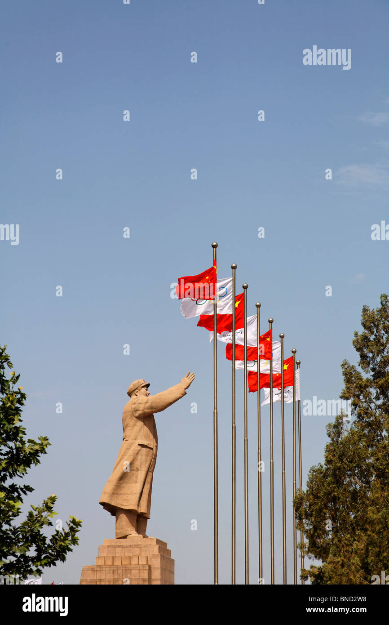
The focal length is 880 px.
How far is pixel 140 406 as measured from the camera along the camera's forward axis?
3064cm

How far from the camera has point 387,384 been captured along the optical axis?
113 ft

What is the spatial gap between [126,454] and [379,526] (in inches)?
348

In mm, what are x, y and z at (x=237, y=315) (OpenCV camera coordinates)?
(1787, 120, 36188)

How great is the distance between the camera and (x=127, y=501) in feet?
98.2

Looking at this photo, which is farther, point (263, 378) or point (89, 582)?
point (263, 378)

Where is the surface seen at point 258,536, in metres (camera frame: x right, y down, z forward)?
(2.56, 8.89, 34.91)

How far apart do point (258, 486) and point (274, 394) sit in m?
4.92

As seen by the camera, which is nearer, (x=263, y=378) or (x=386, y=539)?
(x=386, y=539)

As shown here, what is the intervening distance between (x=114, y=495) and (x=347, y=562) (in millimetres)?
8058

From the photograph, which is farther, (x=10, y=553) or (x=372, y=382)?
(x=372, y=382)

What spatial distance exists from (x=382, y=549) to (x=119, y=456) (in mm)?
9398

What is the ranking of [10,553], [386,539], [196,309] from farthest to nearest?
[196,309] > [386,539] > [10,553]

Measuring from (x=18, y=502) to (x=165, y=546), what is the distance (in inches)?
438

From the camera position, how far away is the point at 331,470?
1223 inches

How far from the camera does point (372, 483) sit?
30.5m

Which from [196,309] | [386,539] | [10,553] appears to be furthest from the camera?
[196,309]

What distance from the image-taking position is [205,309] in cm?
3419

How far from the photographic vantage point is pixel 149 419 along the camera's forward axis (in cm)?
3103

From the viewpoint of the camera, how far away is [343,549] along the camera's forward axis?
95.0 ft

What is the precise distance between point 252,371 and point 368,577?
13.3 metres

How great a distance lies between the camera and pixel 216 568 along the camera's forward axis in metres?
30.9

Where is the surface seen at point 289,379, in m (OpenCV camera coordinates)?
(4.21, 2.98, 38.91)
